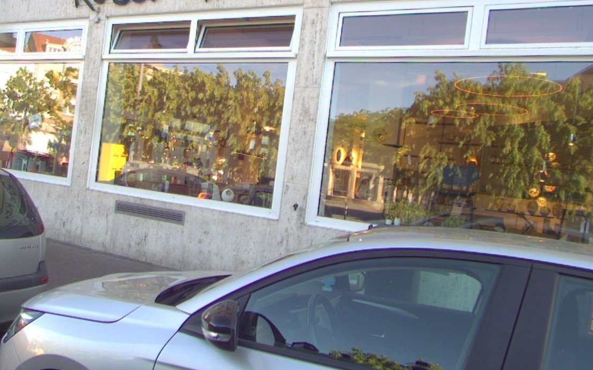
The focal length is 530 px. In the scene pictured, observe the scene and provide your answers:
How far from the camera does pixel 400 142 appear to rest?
11845mm

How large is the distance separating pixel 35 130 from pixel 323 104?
5.65 meters

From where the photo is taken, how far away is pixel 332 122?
22.3 ft

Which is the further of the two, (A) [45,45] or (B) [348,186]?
(B) [348,186]

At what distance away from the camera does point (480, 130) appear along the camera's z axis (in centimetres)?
1573

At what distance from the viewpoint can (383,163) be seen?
11721mm

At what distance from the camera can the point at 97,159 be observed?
784cm

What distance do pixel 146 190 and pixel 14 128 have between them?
356cm

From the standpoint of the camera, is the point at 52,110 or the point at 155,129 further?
the point at 155,129

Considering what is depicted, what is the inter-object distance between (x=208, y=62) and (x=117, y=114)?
6.79ft

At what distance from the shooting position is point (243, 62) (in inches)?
273

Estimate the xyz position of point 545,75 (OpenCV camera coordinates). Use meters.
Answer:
(2.63, -1.13, 6.19)

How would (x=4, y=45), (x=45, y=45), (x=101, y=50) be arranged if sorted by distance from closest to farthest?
(x=101, y=50), (x=4, y=45), (x=45, y=45)

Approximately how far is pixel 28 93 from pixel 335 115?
24.9 feet

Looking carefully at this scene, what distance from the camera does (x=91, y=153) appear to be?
7825 mm

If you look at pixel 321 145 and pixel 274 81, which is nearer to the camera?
pixel 321 145

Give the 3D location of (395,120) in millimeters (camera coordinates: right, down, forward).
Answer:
(2032, -1318, 11662)

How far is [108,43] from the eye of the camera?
25.8ft

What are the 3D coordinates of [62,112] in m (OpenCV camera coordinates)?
(-7.02, -2.11, 15.06)

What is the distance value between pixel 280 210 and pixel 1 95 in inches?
280

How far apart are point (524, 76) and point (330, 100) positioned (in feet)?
7.26

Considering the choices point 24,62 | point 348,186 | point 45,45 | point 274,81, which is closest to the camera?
point 24,62

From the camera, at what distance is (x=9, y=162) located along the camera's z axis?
8.89 metres
